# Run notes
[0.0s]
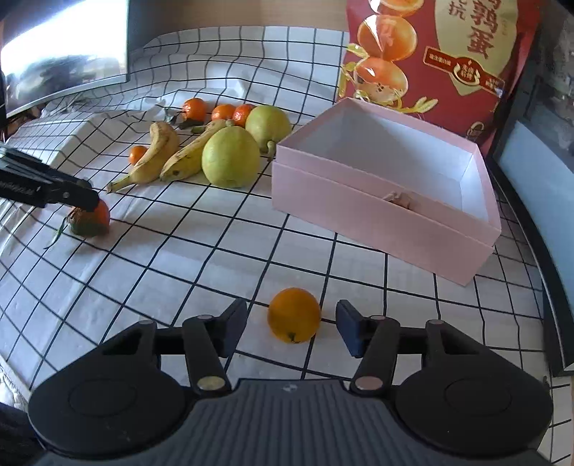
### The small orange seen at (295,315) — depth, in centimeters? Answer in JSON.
{"answer_cm": 15.0}

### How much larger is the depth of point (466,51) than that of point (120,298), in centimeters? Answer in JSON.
{"answer_cm": 3.8}

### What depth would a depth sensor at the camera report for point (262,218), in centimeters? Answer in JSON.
{"answer_cm": 24.9}

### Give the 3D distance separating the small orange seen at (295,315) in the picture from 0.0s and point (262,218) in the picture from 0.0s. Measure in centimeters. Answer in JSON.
{"answer_cm": 12.1}

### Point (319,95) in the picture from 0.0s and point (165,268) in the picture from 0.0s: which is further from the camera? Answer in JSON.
{"answer": "point (319,95) in the picture from 0.0s"}

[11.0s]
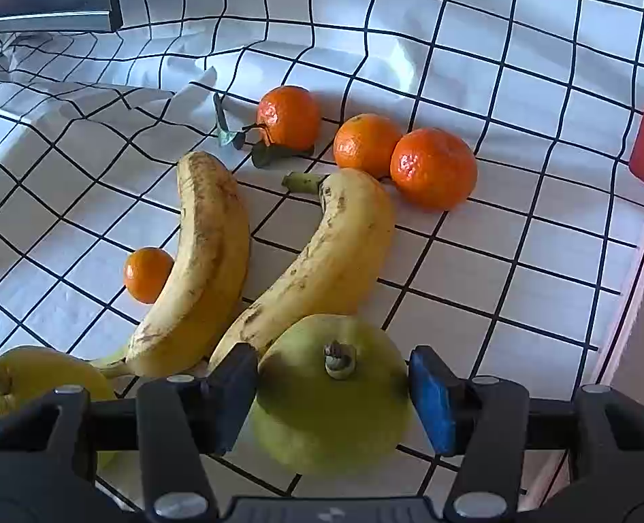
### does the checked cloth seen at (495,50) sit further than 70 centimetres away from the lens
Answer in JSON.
{"answer": false}

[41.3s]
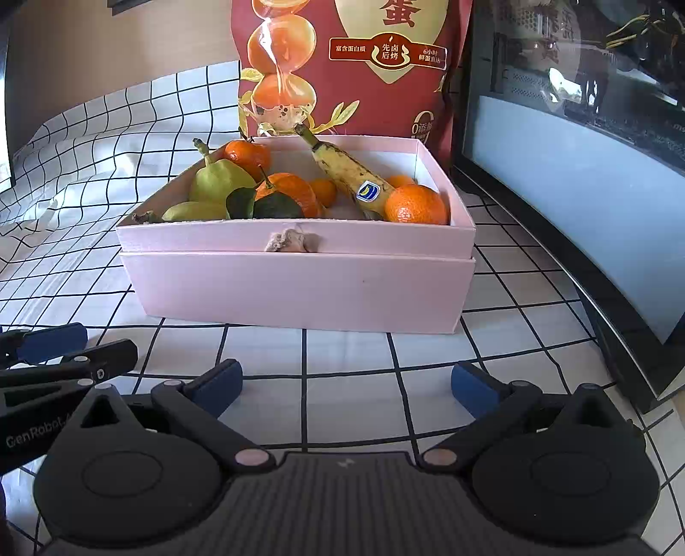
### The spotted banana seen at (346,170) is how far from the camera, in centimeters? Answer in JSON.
{"answer_cm": 27.6}

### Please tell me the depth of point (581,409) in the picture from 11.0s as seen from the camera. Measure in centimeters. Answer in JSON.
{"answer_cm": 8.2}

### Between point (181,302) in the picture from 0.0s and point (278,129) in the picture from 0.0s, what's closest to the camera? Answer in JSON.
{"answer": "point (181,302) in the picture from 0.0s"}

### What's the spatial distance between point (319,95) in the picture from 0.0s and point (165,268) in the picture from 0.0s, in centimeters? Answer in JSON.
{"answer_cm": 36.9}

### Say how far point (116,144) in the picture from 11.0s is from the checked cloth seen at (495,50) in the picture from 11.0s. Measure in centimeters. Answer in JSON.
{"answer_cm": 27.8}

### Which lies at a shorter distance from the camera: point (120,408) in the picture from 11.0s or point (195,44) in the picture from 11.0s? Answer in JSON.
{"answer": "point (120,408) in the picture from 11.0s"}

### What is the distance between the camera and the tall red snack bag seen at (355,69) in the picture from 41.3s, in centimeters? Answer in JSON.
{"answer_cm": 26.3}

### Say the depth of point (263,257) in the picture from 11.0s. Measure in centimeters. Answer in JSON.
{"answer_cm": 27.9}

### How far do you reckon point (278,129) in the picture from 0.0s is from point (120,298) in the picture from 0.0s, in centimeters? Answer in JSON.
{"answer_cm": 24.8}

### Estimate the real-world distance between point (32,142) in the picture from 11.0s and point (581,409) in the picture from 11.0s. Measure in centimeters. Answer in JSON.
{"answer_cm": 38.4}

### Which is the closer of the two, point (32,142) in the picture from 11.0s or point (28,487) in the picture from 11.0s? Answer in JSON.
{"answer": "point (28,487) in the picture from 11.0s"}

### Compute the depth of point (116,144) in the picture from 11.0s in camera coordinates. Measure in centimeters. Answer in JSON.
{"answer_cm": 35.4}

